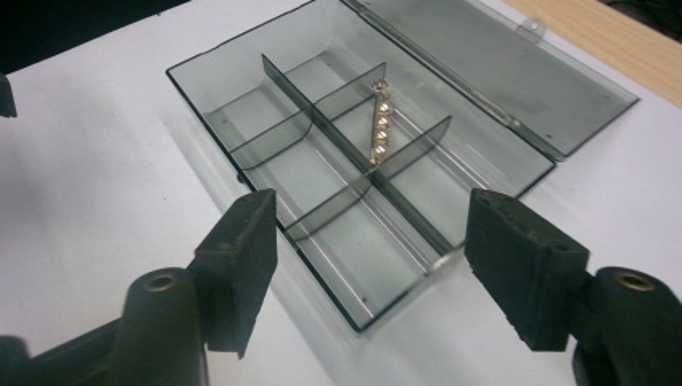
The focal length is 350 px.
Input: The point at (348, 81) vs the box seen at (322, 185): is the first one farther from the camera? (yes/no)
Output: Yes
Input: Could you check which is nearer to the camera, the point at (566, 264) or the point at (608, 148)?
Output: The point at (566, 264)
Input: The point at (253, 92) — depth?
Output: 0.25 m
